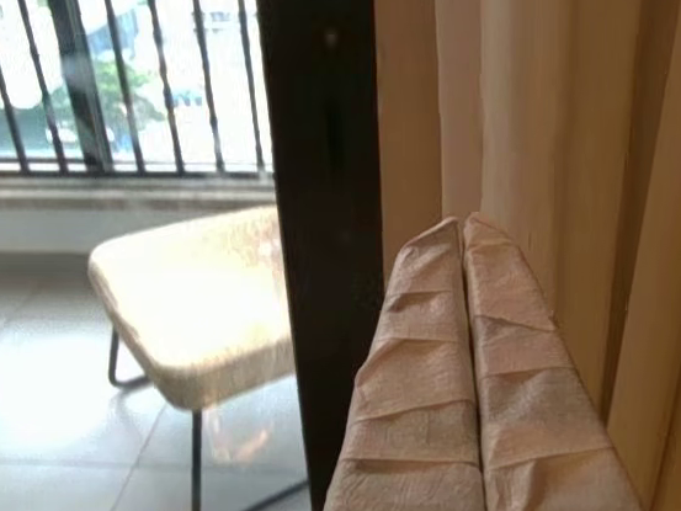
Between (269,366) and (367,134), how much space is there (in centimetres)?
90.2

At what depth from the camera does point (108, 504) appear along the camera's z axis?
1.713m

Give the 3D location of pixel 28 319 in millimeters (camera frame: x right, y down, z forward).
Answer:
(-890, 192, 2338)

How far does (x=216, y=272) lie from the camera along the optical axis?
175.5 cm

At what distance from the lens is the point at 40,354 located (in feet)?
7.181

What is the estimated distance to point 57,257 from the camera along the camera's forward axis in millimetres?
2578

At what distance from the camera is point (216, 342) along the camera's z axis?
4.876 ft

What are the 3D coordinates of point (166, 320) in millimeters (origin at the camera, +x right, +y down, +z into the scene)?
(-339, 135, 1595)

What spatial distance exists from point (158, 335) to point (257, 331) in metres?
0.198

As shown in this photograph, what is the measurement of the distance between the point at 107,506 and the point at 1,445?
1.193 feet

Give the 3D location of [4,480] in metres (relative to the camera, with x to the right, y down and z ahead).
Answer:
(-0.746, 0.508, 1.798)

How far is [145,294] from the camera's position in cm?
168.7

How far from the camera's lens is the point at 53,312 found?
7.729 ft

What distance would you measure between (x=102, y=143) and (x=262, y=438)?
44.93 inches

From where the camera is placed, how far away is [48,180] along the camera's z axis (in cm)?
251.5

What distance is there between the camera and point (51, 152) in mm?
2522
